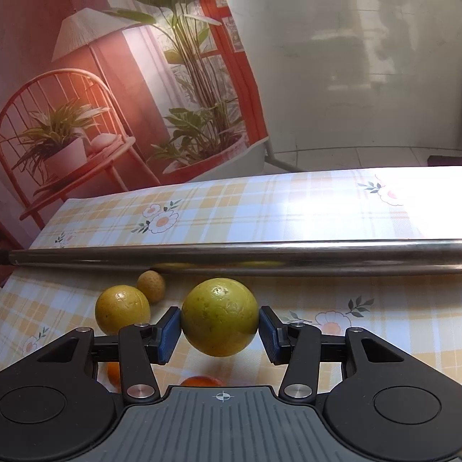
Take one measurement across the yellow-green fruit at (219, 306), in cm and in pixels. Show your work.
Real span ≈ 4.1 cm
Opposite edges: (219, 278), (219, 357)
Span in pixels = 357 − 278 = 79 px
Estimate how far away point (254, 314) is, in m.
0.13
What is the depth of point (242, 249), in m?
0.21
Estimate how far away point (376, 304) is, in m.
0.17
